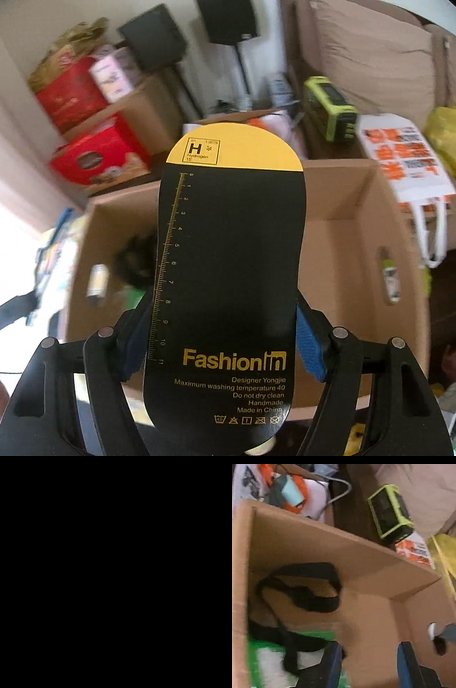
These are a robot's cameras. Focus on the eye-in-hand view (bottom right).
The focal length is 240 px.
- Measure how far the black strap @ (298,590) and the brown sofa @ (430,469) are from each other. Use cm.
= 81.3
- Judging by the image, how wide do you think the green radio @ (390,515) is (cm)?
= 9.5
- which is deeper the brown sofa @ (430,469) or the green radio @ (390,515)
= brown sofa
